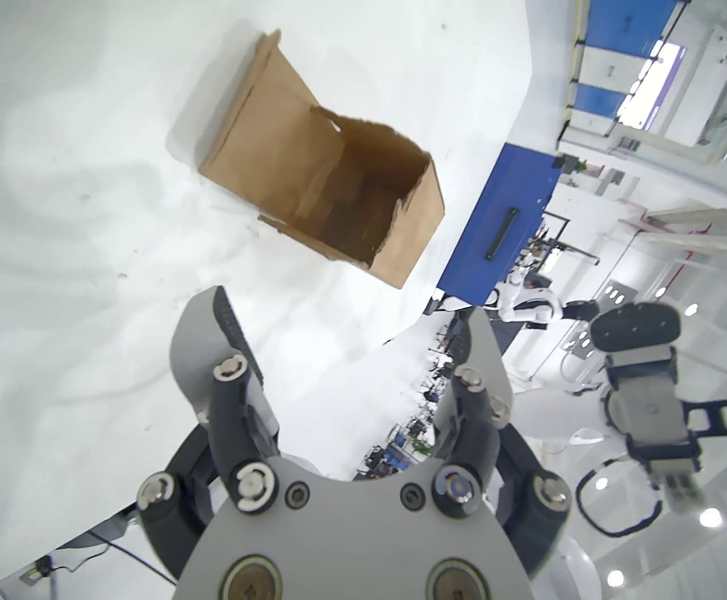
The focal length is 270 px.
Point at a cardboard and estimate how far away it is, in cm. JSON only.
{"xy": [349, 188], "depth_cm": 24.4}
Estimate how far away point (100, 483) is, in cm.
18.0
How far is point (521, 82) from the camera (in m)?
0.471
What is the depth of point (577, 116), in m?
4.653
